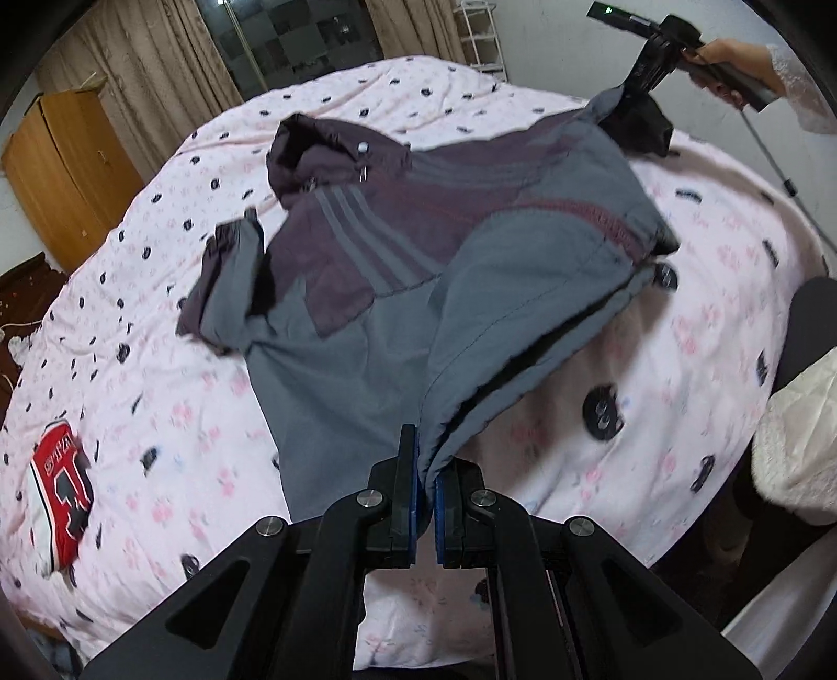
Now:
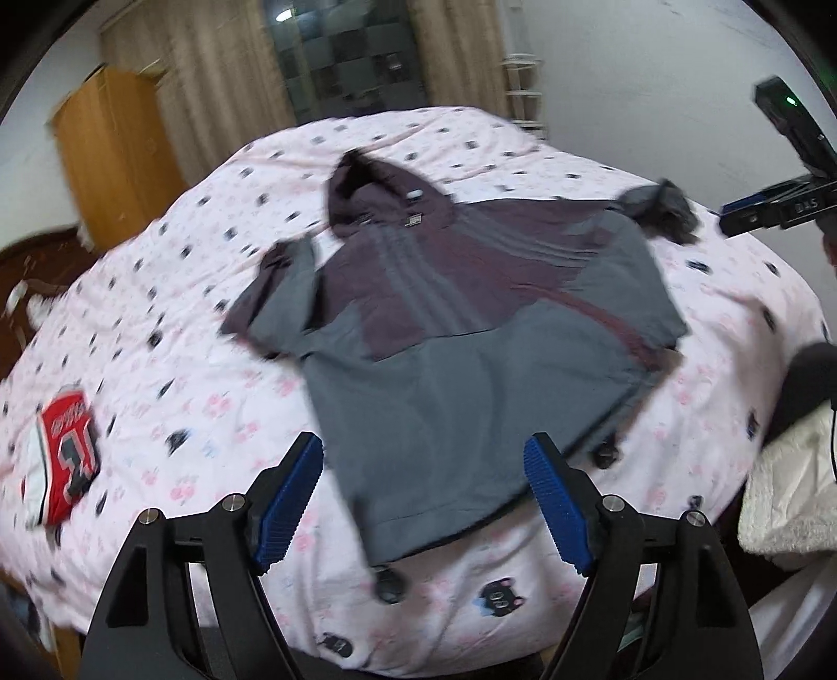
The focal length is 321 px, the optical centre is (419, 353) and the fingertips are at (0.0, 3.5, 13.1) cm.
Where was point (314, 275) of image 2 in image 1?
[258, 255]
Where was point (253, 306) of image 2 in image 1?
[201, 301]
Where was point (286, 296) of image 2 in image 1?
[228, 285]
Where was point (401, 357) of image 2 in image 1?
[351, 327]
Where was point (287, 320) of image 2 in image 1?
[230, 311]
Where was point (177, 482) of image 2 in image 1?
[156, 504]
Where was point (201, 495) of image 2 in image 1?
[179, 514]
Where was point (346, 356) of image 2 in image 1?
[292, 339]
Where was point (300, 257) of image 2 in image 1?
[240, 239]
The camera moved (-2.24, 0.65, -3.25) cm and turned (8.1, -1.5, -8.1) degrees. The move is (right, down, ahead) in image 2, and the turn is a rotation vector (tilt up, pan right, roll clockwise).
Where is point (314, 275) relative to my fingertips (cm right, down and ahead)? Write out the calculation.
Same point in image 1: (258, 255)
Lens distortion: too large to triangulate
Estimated depth ≈ 27.6 cm
Right of the camera ≈ -9.6 cm
Down from the camera ≈ -7.1 cm
Offset = (right, down, depth) - fingertips = (-9.6, -7.1, 27.6) - (0.0, 3.5, 13.1) = (-9.6, -10.6, 14.5) cm
Is that point where the fingertips would close? no
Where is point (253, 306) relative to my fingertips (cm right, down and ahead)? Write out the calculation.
Same point in image 1: (201, 301)
Lens distortion: too large to triangulate
Estimated depth ≈ 29.0 cm
Right of the camera ≈ -16.8 cm
Down from the camera ≈ -4.8 cm
Offset = (right, down, depth) - fingertips = (-16.8, -4.8, 29.0) - (0.0, 3.5, 13.1) = (-16.8, -8.3, 15.9) cm
Is that point where the fingertips would close? no
